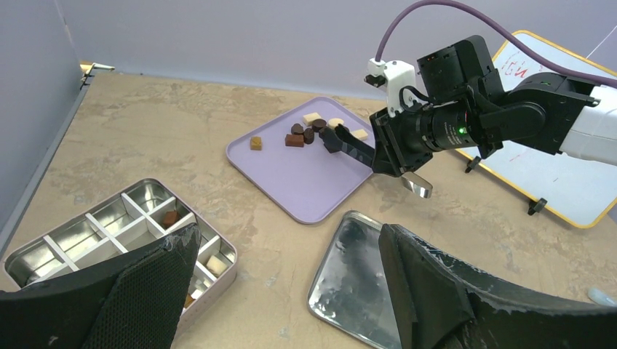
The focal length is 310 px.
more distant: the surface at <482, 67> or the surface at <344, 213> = The surface at <344, 213>
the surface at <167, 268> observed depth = 4 in
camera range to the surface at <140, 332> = 4 in
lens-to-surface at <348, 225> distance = 20 in
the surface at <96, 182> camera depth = 18 in
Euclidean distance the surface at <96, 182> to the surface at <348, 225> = 16 in
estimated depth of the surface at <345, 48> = 27 in
